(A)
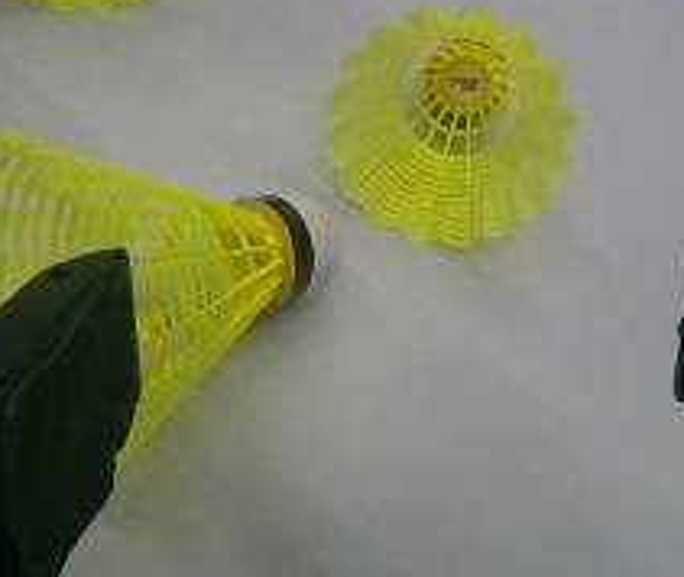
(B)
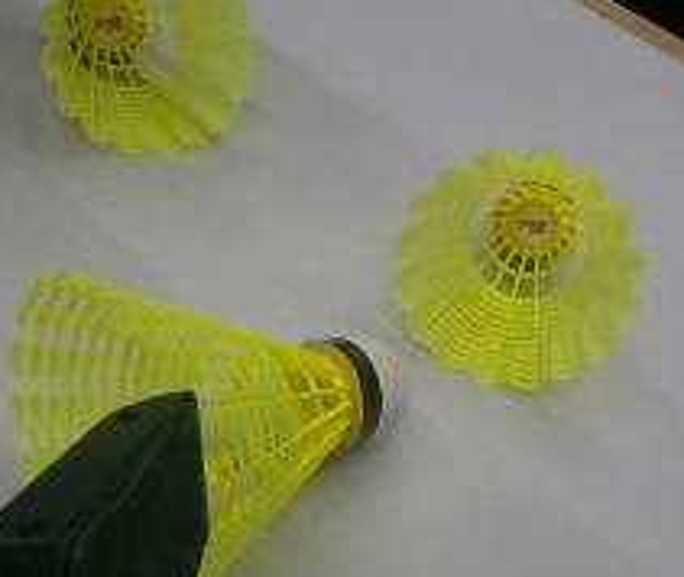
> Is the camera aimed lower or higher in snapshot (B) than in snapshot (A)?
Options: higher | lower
higher
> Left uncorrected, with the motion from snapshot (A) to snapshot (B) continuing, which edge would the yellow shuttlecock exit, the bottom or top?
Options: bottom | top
bottom
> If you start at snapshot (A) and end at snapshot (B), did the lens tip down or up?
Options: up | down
up
